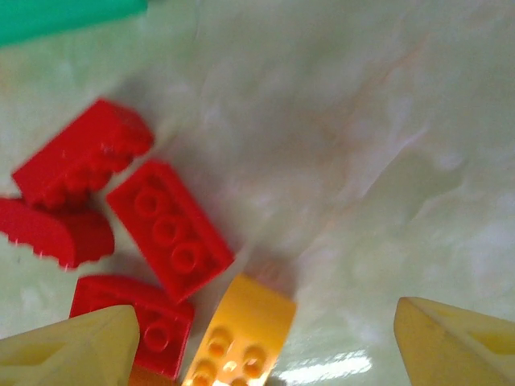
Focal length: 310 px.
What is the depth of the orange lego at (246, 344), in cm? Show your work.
True size ≈ 3.1 cm
Edge pixels: (207, 327), (277, 359)
Size in pixels = √((277 − 207)² + (359 − 327)²) = 77 px
Depth = focal length × true size / size in pixels = 310 × 3.1 / 77 = 12.5 cm
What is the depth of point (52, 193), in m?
0.15
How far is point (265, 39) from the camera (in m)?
0.16
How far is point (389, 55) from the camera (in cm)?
15.2
